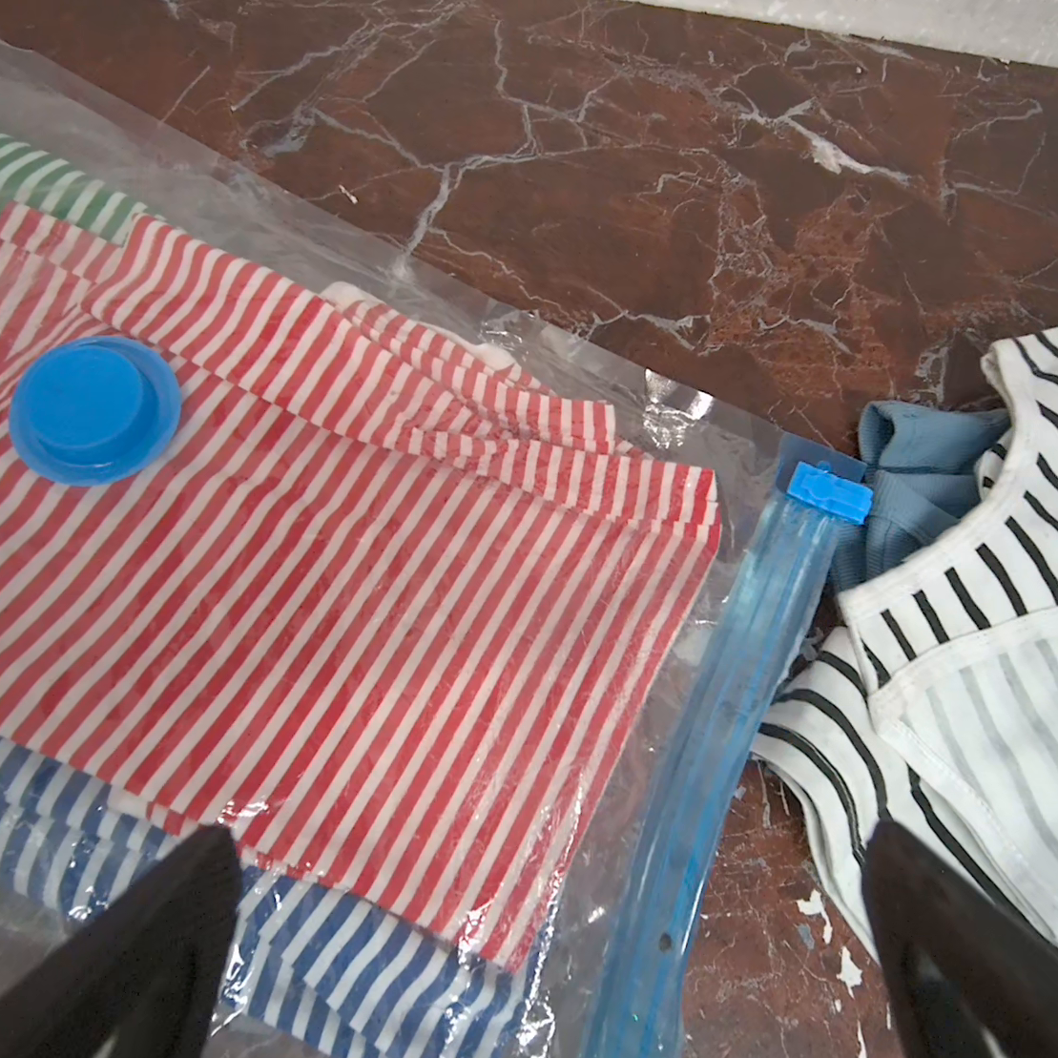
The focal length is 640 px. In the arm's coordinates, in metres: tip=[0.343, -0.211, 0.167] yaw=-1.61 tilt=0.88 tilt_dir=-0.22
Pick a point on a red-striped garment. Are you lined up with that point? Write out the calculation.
Red-striped garment: pixel (342, 632)
Spot straight below the gripper: (461, 810)
Error right in the picture ~ -0.045 m
Error up in the picture ~ 0.054 m
Picture right, in the arm's axes = (cos(yaw), sin(yaw)) = (cos(-1.61), sin(-1.61)) = (-0.039, -0.999)
Picture up, in the arm's axes = (-sin(yaw), cos(yaw)) = (0.999, -0.039)
Move = error right * picture right + error up * picture up = -0.045 * (-0.039, -0.999) + 0.054 * (0.999, -0.039) = (0.056, 0.043) m
New position = tip + move = (0.343, -0.211) + (0.056, 0.043) = (0.399, -0.168) m
Length of the move = sqrt(0.056**2 + 0.043**2) = 0.071 m
Lined up (within 0.02 m)? 0.071 >= 0.02, so no
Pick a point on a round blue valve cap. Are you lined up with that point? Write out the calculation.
Round blue valve cap: pixel (93, 418)
Spot straight below the gripper: (461, 810)
Error right in the picture ~ -0.132 m
Error up in the picture ~ 0.116 m
Picture right, in the arm's axes = (cos(yaw), sin(yaw)) = (cos(-1.61), sin(-1.61)) = (-0.039, -0.999)
Picture up, in the arm's axes = (-sin(yaw), cos(yaw)) = (0.999, -0.039)
Move = error right * picture right + error up * picture up = -0.132 * (-0.039, -0.999) + 0.116 * (0.999, -0.039) = (0.121, 0.127) m
New position = tip + move = (0.343, -0.211) + (0.121, 0.127) = (0.464, -0.084) m
Length of the move = sqrt(0.121**2 + 0.127**2) = 0.175 m
Lined up (within 0.02 m)? 0.175 >= 0.02, so no
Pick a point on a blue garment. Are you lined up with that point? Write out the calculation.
Blue garment: pixel (921, 446)
Spot straight below the gripper: (461, 810)
Error right in the picture ~ 0.207 m
Error up in the picture ~ 0.144 m
Picture right, in the arm's axes = (cos(yaw), sin(yaw)) = (cos(-1.61), sin(-1.61)) = (-0.039, -0.999)
Picture up, in the arm's axes = (-sin(yaw), cos(yaw)) = (0.999, -0.039)
Move = error right * picture right + error up * picture up = 0.207 * (-0.039, -0.999) + 0.144 * (0.999, -0.039) = (0.136, -0.212) m
New position = tip + move = (0.343, -0.211) + (0.136, -0.212) = (0.479, -0.423) m
Length of the move = sqrt(0.136**2 + (-0.212)**2) = 0.252 m
Lined up (within 0.02 m)? 0.252 >= 0.02, so no
